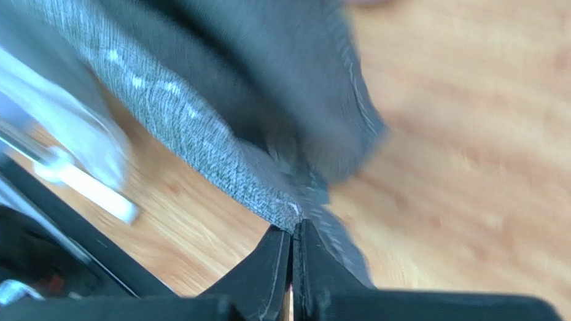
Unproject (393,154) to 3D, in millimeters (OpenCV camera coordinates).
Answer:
(154, -8, 564)

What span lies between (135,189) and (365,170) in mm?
369

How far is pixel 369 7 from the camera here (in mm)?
709

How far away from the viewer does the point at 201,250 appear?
0.567 m

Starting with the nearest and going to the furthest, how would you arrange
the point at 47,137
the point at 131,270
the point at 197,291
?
the point at 197,291, the point at 131,270, the point at 47,137

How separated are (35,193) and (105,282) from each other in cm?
24.1

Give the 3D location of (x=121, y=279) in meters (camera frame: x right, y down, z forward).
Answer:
(-0.242, 0.176, 0.576)

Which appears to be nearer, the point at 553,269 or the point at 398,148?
the point at 553,269

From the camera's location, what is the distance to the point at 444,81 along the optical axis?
1.970ft

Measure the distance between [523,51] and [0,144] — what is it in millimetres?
934

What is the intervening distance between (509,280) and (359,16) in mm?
486

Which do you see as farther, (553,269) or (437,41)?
(437,41)

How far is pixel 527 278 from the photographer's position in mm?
447

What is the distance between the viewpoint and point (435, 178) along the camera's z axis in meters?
0.532

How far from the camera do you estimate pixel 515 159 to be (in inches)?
20.36

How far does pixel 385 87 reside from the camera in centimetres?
62.1

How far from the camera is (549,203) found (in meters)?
0.481

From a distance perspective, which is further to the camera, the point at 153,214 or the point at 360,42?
the point at 360,42

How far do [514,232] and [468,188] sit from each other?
76 millimetres

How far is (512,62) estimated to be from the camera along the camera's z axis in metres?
0.587

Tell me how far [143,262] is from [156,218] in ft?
0.225

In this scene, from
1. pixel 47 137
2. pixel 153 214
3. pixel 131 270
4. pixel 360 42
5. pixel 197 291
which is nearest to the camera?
pixel 197 291

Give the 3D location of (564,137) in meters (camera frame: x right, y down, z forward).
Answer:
(0.369, -0.031, 0.515)
